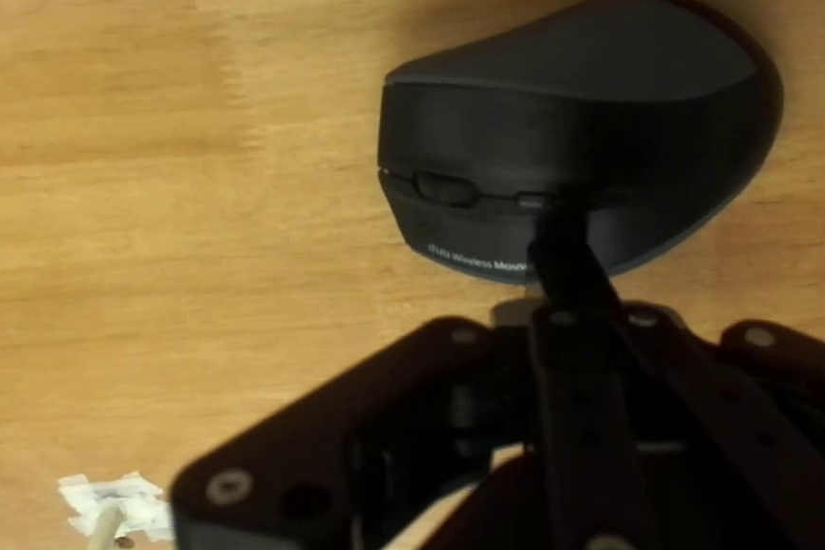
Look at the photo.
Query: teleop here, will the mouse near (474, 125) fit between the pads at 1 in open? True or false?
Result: False.
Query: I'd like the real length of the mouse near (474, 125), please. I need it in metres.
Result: 0.098
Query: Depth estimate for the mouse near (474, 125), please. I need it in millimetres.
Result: 160
